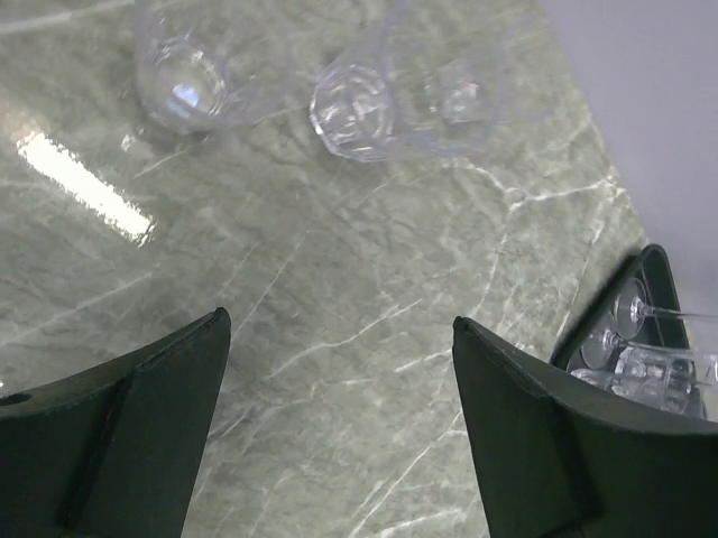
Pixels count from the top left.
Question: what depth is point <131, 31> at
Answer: around 22.0 cm

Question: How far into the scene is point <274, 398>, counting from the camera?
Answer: around 27.8 cm

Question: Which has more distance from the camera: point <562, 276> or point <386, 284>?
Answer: point <562, 276>

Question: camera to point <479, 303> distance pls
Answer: around 37.6 cm

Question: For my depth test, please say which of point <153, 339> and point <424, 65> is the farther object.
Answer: point <424, 65>

